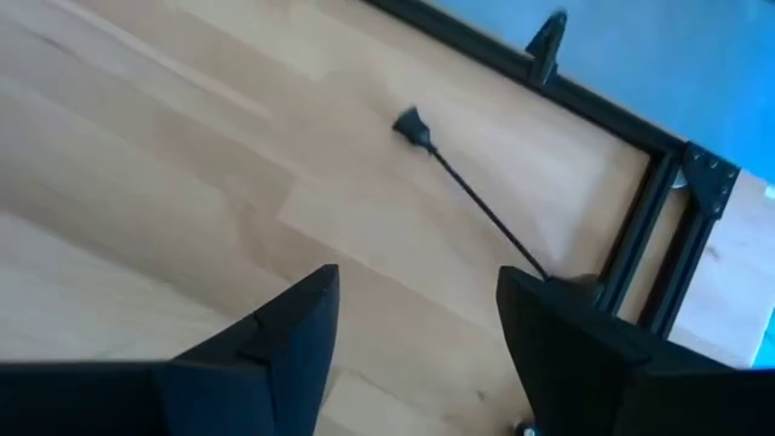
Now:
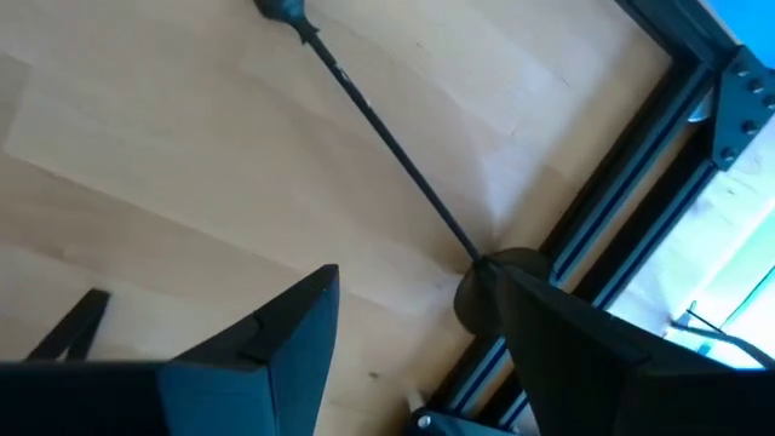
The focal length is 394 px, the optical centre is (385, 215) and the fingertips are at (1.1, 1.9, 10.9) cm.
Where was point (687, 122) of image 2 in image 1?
[672, 189]
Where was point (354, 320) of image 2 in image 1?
[459, 341]
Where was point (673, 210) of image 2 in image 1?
[690, 250]
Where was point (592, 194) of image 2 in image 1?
[622, 240]
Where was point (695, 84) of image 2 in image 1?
[667, 165]
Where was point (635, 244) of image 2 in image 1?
[670, 277]
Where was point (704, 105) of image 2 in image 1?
[679, 178]
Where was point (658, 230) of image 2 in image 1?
[684, 267]
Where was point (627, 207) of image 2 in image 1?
[656, 252]
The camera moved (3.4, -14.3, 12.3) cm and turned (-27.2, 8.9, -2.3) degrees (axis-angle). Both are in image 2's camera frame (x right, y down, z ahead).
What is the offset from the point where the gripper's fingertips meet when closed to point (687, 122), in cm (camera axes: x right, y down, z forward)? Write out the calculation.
Match in image 1: (672, 189)
Lens distortion: small
Without the rotation = (672, 189) rotated by (27.2, -8.9, 2.3) degrees = (624, 4)
Disparity in y = 4 - 122 = -118 px
Pixels from centre = 4 - 215 = -211 px
Depth = (focal length * move down - pixels from centre * move ahead) / disparity = (394 * (-14.3) - (-211) * 12.3) / (-118) = (-5634.2 - (-2595.3)) / (-118) = -3038.9 / (-118) = 25.8 cm
Right of the camera ~ 20.0 cm
Down from the camera ~ -6.1 cm
Offset = (right, down, depth) - fingertips = (20.0, -6.1, 25.8) - (1.1, 1.9, 10.9) = (18.9, -8.0, 14.9) cm
Between the fingers? no
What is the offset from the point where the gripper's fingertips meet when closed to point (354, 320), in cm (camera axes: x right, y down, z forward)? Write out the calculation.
Match in image 1: (459, 341)
Lens distortion: small
Without the rotation = (459, 341) rotated by (27.2, -8.9, 2.3) degrees = (393, 150)
Disparity in y = 150 - 320 = -170 px
Pixels from centre = 150 - 215 = -65 px
Depth = (focal length * move down - pixels from centre * move ahead) / disparity = (394 * (-14.3) - (-65) * 12.3) / (-170) = (-5634.2 - (-799.5)) / (-170) = -4834.7 / (-170) = 28.4 cm
Right of the camera = (x - centre x) * depth / focal length = (354 - 385) * 28.4 / 394 = -2.2 cm
Down from the camera = (y - centre y) * depth / focal length = (320 - 215) * 28.4 / 394 = 7.6 cm
Offset = (right, down, depth) - fingertips = (-2.2, 7.6, 28.4) - (1.1, 1.9, 10.9) = (-3.3, 5.7, 17.5) cm
Between the fingers? no
